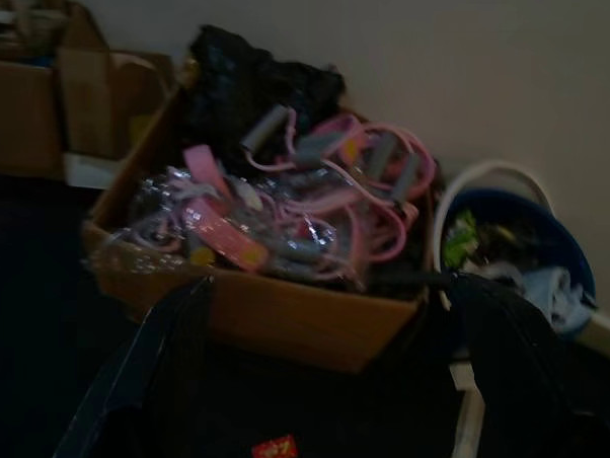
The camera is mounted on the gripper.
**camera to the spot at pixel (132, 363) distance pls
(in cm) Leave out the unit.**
7.1

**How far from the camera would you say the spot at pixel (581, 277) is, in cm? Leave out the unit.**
69.4

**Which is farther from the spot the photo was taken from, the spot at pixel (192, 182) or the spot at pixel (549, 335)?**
spot at pixel (192, 182)

